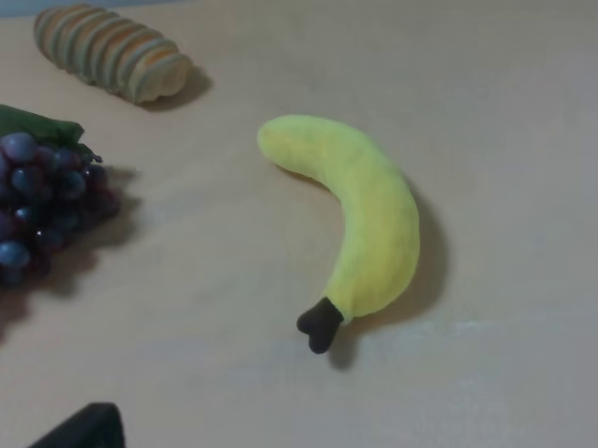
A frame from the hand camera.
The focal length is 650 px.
Q: Is the banana near (323, 149) less than 0.5 m from where the fingers end? Reply YES or NO.
A: YES
